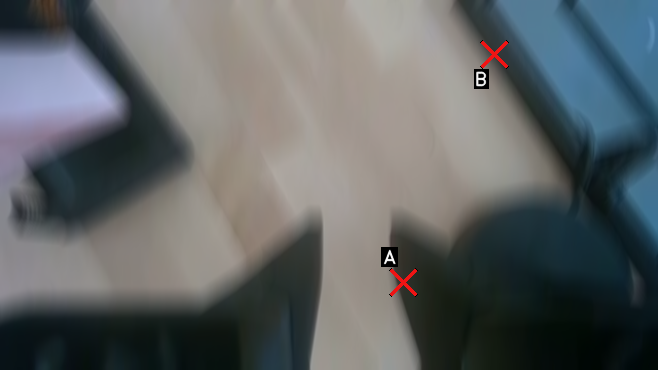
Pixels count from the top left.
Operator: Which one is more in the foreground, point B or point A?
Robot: Point A.
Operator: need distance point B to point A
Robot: 0.297 m.
